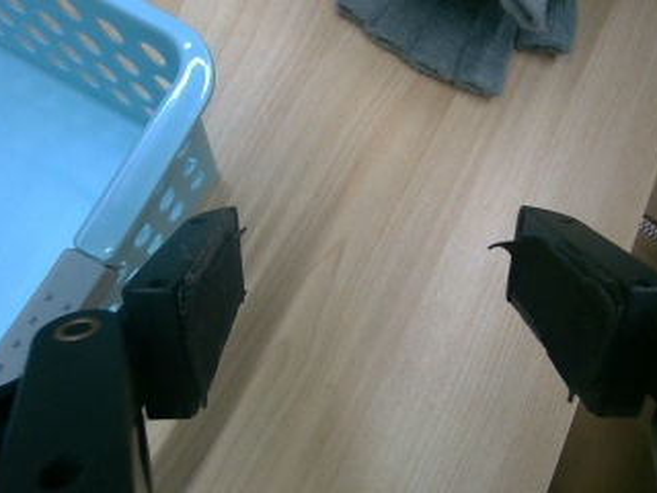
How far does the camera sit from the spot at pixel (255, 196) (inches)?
7.9 in, roughly.

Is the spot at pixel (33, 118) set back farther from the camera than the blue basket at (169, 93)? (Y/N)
Y.

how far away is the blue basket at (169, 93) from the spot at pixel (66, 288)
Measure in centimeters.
Around 5.6 cm, point to point.

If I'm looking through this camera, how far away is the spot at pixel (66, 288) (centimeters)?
It's 10.8 cm away.

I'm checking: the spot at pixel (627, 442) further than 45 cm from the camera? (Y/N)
N.

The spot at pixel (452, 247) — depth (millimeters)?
Close to 202 mm.

